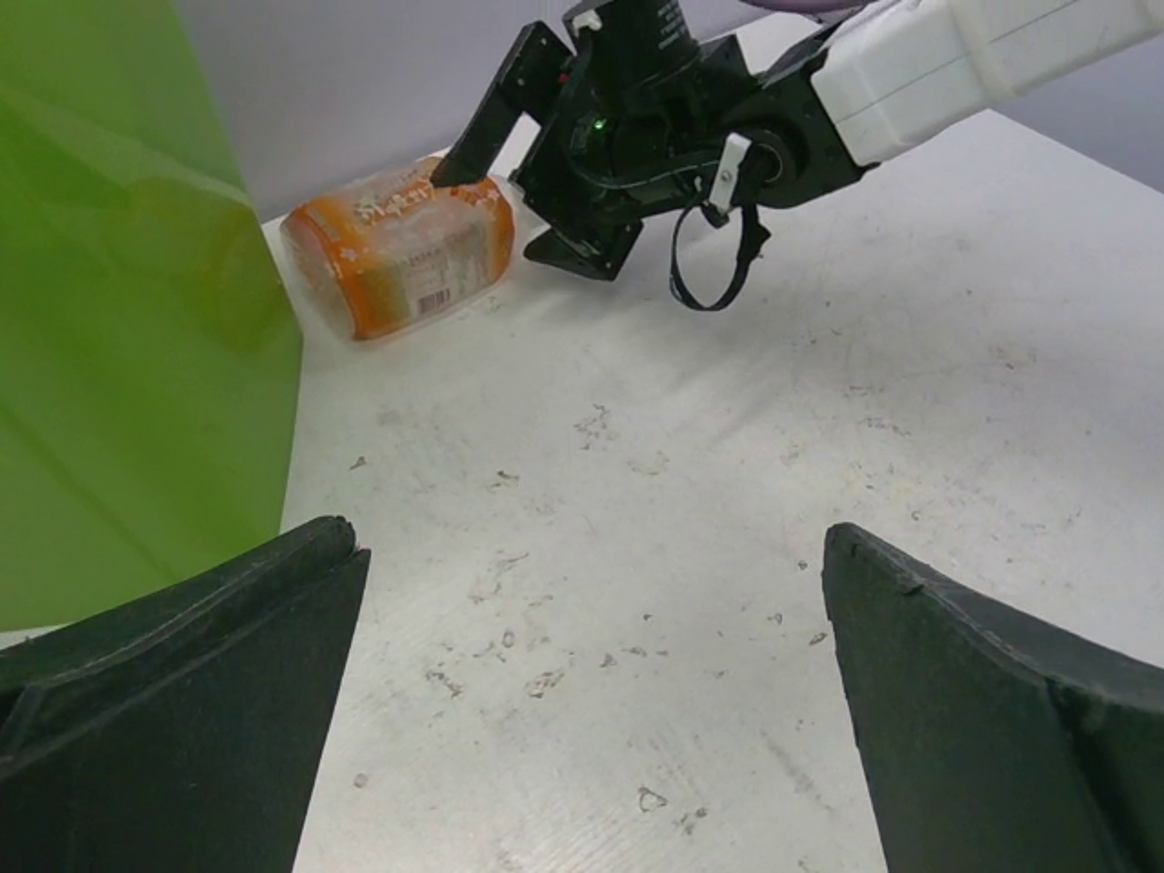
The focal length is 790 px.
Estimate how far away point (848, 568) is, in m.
0.133
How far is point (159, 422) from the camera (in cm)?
34.3
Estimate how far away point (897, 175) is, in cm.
66.7
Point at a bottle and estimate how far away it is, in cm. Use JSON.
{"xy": [397, 246], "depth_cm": 53.4}
